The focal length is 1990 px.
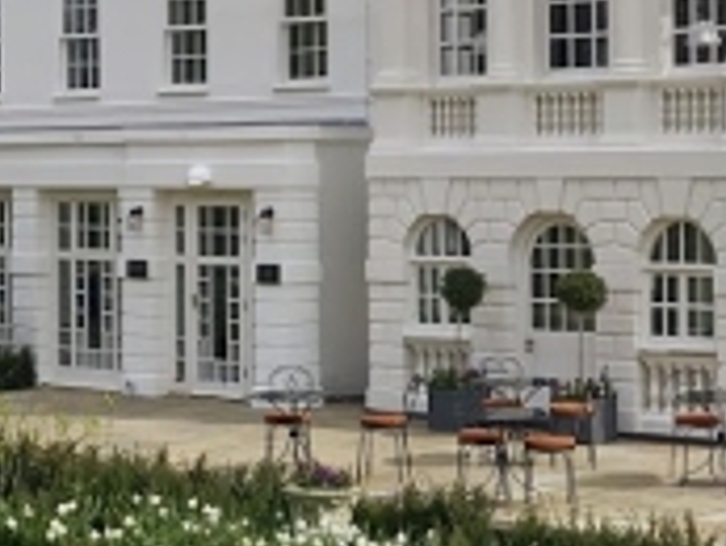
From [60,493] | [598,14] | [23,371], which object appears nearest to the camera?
[60,493]

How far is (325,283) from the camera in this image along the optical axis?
2437cm

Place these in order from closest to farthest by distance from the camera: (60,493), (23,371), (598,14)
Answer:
(60,493), (598,14), (23,371)

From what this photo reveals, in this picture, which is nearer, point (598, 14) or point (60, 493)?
point (60, 493)

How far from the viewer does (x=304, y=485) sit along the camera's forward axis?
51.2 ft

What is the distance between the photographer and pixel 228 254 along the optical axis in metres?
25.4

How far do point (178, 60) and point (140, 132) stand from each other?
234 centimetres

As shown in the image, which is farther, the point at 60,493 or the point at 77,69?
the point at 77,69

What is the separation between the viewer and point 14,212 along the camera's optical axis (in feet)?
91.0

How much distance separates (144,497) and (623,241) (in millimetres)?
7493

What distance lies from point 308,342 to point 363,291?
994 mm

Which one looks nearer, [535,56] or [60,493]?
[60,493]

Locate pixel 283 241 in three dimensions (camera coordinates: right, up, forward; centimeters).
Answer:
(-95, 39, 2432)

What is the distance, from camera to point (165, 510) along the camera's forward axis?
15160 mm

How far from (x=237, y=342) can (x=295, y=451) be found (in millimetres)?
6588

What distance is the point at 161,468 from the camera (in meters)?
16.2

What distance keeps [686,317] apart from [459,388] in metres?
2.58

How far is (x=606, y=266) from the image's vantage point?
2147cm

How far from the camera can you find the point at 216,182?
81.4 ft

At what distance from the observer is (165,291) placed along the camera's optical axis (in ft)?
84.7

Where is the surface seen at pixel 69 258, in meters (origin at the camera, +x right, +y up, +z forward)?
(-3.92, 0.22, 27.39)

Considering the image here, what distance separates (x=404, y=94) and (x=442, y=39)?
779mm

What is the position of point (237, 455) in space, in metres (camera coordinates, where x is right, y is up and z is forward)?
(-1.21, -1.78, 19.95)
